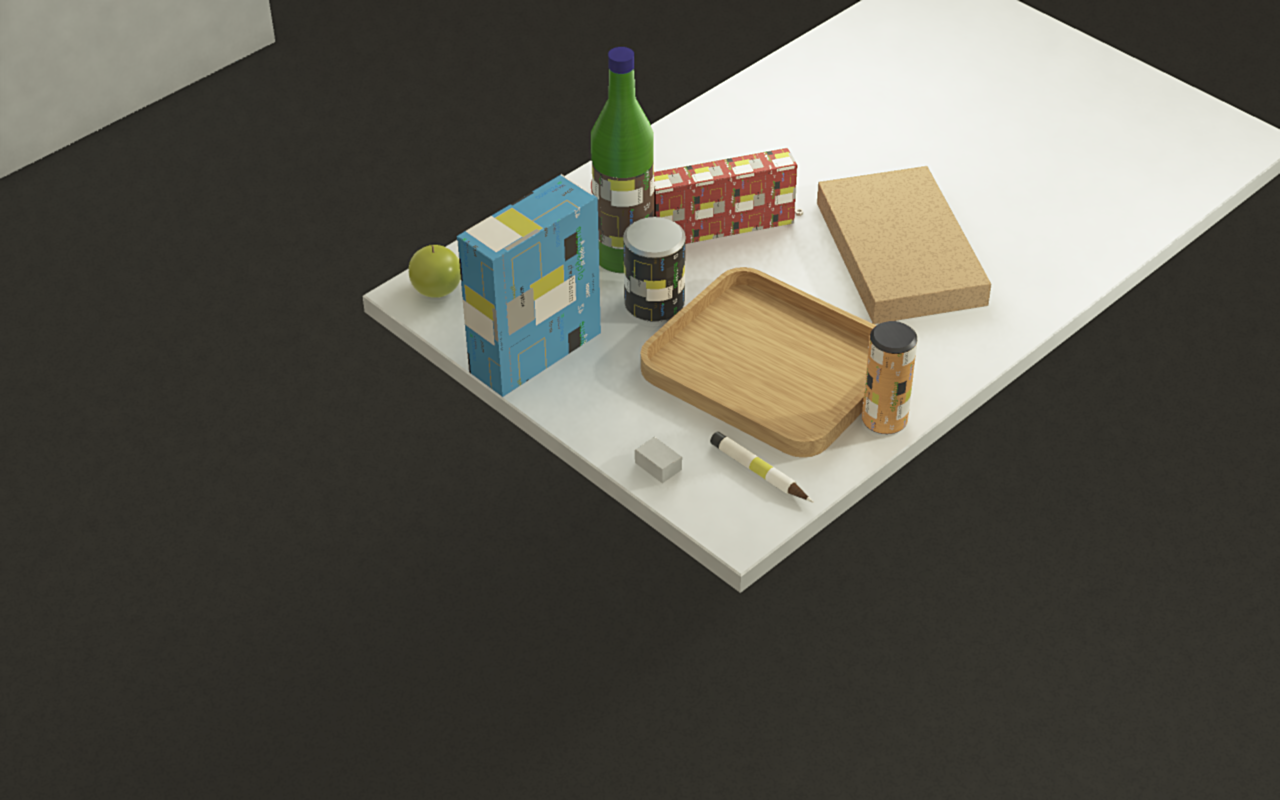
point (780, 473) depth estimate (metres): 2.26
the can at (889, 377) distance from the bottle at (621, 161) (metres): 0.42
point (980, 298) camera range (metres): 2.47
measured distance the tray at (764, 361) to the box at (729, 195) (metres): 0.25
